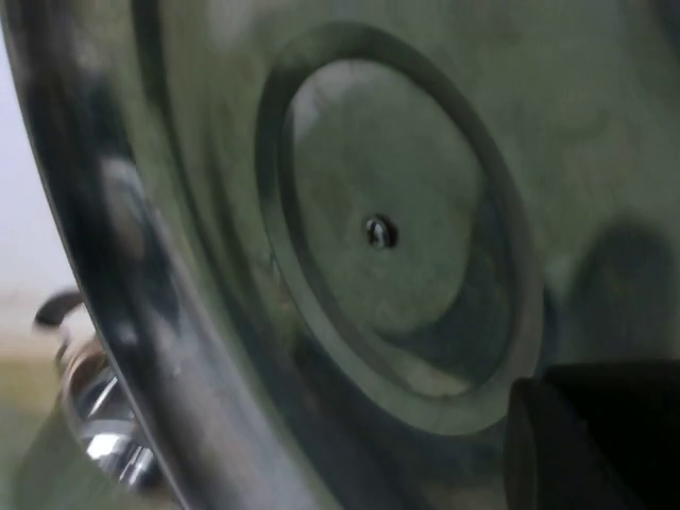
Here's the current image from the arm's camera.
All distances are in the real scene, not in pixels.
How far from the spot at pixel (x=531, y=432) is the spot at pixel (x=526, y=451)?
About 0.3 cm
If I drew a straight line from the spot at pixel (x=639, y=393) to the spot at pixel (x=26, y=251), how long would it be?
About 57.0 cm
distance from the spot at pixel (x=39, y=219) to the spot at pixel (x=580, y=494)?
About 56.6 cm
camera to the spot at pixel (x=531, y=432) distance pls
About 9.0 cm
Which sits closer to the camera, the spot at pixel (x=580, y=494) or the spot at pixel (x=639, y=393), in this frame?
The spot at pixel (x=580, y=494)
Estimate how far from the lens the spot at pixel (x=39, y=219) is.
About 56.0 cm
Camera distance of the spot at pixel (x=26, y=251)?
About 57.1 cm
